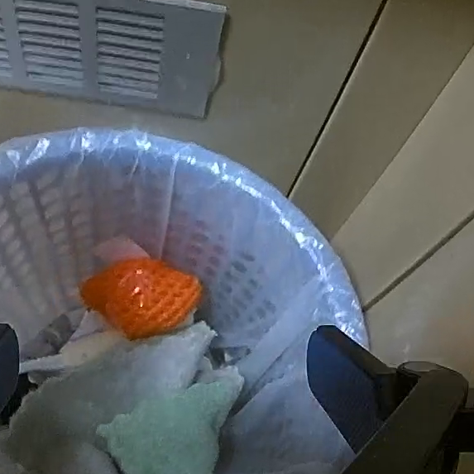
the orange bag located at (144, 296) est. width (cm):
6.1
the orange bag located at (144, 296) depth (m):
0.398
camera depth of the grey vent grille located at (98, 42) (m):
0.274
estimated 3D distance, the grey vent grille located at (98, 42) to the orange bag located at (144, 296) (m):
0.185
